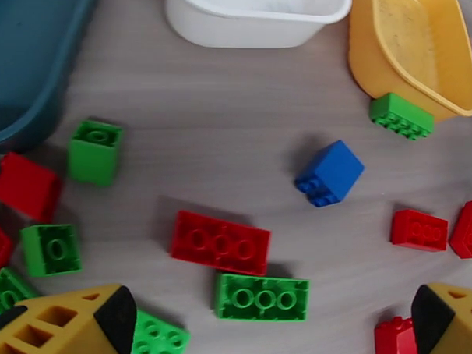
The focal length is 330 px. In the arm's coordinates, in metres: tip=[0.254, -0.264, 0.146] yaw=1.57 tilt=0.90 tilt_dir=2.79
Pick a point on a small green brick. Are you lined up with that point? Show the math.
Small green brick: pixel (401, 116)
Where the gripper would land if lowered straight down: (183, 287)
Error right in the image ≈ 0.185 m
Error up in the image ≈ 0.148 m
Image right, in the arm's axes = (cos(yaw), sin(yaw)) = (cos(1.57), sin(1.57)) = (0.001, 1.000)
Image up, in the arm's axes = (-sin(yaw), cos(yaw)) = (-1.000, 0.001)
Move = error right × image right + error up × image up = 0.185 × (0.001, 1.000) + 0.148 × (-1.000, 0.001) = (-0.148, 0.185) m
Goal = tip + move = (0.254, -0.264) + (-0.148, 0.185) = (0.106, -0.079) m
Length of the move = √((-0.148)² + 0.185²) = 0.237 m
Lined up (within 0.02 m)? 0.237 ≥ 0.02, so no
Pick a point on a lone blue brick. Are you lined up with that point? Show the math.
Lone blue brick: pixel (329, 172)
Where the gripper would land if lowered straight down: (183, 287)
Error right in the image ≈ 0.098 m
Error up in the image ≈ 0.085 m
Image right, in the arm's axes = (cos(yaw), sin(yaw)) = (cos(1.57), sin(1.57)) = (0.001, 1.000)
Image up, in the arm's axes = (-sin(yaw), cos(yaw)) = (-1.000, 0.001)
Move = error right × image right + error up × image up = 0.098 × (0.001, 1.000) + 0.085 × (-1.000, 0.001) = (-0.085, 0.098) m
Goal = tip + move = (0.254, -0.264) + (-0.085, 0.098) = (0.169, -0.166) m
Length of the move = √((-0.085)² + 0.098²) = 0.130 m
Lined up (within 0.02 m)? 0.130 ≥ 0.02, so no
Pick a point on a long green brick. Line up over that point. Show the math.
Long green brick: pixel (261, 297)
Where the gripper would land if lowered straight down: (183, 287)
Error right in the image ≈ 0.052 m
Error up in the image ≈ -0.006 m
Image right, in the arm's axes = (cos(yaw), sin(yaw)) = (cos(1.57), sin(1.57)) = (0.001, 1.000)
Image up, in the arm's axes = (-sin(yaw), cos(yaw)) = (-1.000, 0.001)
Move = error right × image right + error up × image up = 0.052 × (0.001, 1.000) + (-0.006) × (-1.000, 0.001) = (0.006, 0.052) m
Goal = tip + move = (0.254, -0.264) + (0.006, 0.052) = (0.260, -0.212) m
Length of the move = √(0.006² + 0.052²) = 0.052 m
Lined up before the move (within 0.02 m)? 0.052 ≥ 0.02, so no
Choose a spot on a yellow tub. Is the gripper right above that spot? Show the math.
Yellow tub: pixel (409, 34)
Where the gripper would land if lowered straight down: (183, 287)
Error right in the image ≈ 0.257 m
Error up in the image ≈ 0.293 m
Image right, in the arm's axes = (cos(yaw), sin(yaw)) = (cos(1.57), sin(1.57)) = (0.001, 1.000)
Image up, in the arm's axes = (-sin(yaw), cos(yaw)) = (-1.000, 0.001)
Move = error right × image right + error up × image up = 0.257 × (0.001, 1.000) + 0.293 × (-1.000, 0.001) = (-0.293, 0.257) m
Goal = tip + move = (0.254, -0.264) + (-0.293, 0.257) = (-0.039, -0.007) m
Length of the move = √((-0.293)² + 0.257²) = 0.390 m
Lined up (within 0.02 m)? 0.390 ≥ 0.02, so no
